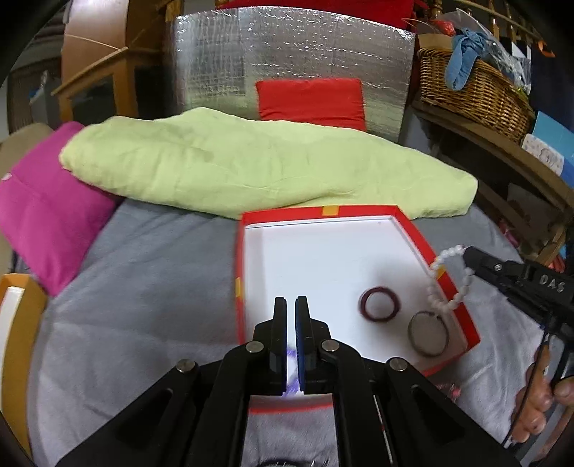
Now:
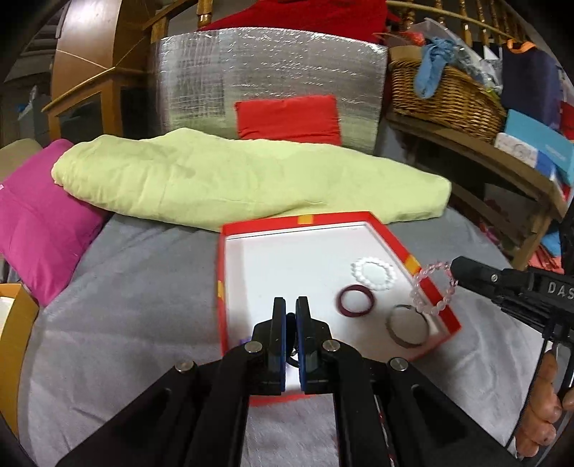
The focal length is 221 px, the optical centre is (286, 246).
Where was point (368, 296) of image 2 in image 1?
[392, 300]
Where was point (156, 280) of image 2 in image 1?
[170, 270]
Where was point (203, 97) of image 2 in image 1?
[222, 76]
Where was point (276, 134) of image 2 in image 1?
[298, 116]
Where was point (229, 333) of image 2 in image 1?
[246, 331]
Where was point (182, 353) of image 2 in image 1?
[197, 351]
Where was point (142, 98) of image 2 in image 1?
[158, 77]
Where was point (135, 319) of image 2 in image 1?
[147, 314]
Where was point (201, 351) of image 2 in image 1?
[217, 350]
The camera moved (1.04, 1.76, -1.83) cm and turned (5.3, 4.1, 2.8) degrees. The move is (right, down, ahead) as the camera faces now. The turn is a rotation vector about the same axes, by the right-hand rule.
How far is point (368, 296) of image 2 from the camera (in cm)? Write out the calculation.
Match in image 1: (392, 300)
Lens distortion: too large to triangulate
Estimated depth ≈ 25.8 cm
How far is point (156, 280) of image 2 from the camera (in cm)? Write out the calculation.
Match in image 1: (170, 270)
Lens distortion: too large to triangulate
Estimated depth ≈ 27.1 cm
